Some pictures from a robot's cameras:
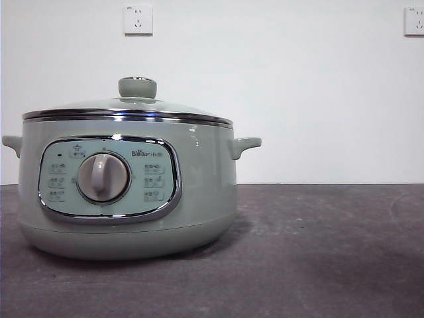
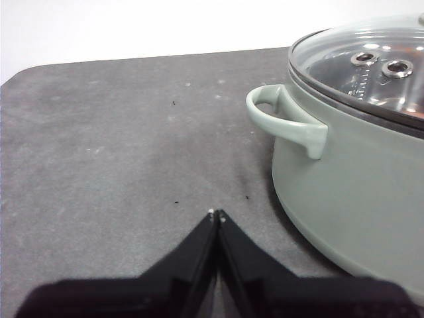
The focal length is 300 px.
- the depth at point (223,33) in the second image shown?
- 0.717m
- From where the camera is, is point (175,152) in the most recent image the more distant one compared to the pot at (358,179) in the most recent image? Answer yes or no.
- yes
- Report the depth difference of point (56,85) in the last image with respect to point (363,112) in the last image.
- 0.419m
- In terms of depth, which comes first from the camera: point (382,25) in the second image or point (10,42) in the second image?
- point (382,25) in the second image
